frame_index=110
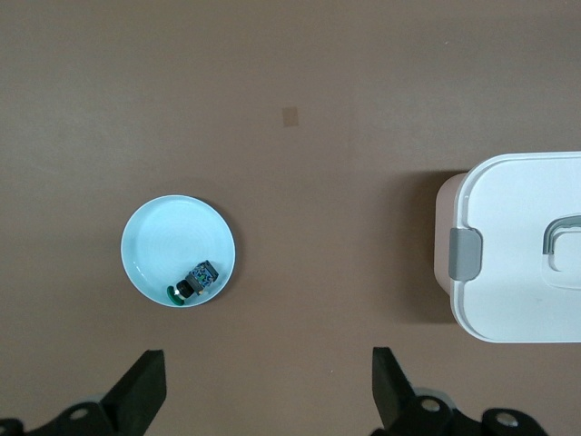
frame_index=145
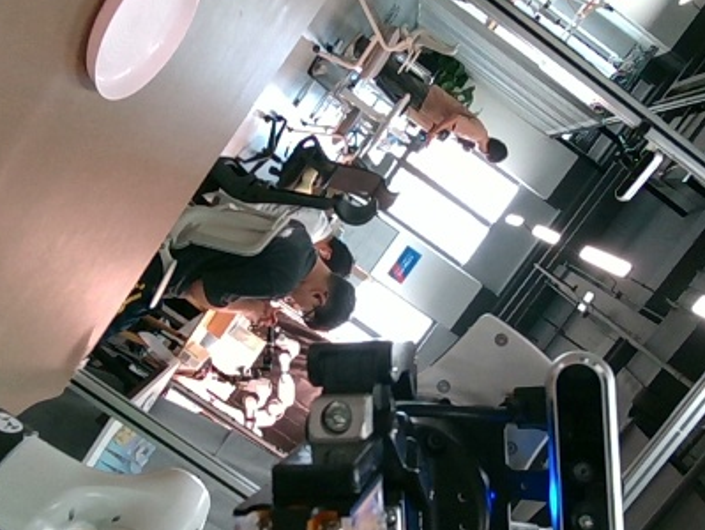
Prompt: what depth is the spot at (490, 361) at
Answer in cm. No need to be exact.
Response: 34

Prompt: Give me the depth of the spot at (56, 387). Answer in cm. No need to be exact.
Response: 149

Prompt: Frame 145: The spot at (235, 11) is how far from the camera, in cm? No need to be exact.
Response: 100

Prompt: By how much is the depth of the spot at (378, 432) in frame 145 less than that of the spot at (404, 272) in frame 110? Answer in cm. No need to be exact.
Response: 37

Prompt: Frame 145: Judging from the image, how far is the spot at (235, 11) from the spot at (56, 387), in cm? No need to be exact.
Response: 93

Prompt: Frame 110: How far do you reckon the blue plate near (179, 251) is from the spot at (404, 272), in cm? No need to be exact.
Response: 38

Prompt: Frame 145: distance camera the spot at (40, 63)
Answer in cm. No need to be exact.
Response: 66

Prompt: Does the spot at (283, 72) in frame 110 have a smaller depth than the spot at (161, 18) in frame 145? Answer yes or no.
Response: yes

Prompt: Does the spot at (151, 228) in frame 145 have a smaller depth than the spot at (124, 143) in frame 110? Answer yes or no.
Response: no

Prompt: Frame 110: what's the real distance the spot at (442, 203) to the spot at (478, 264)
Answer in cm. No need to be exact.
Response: 12

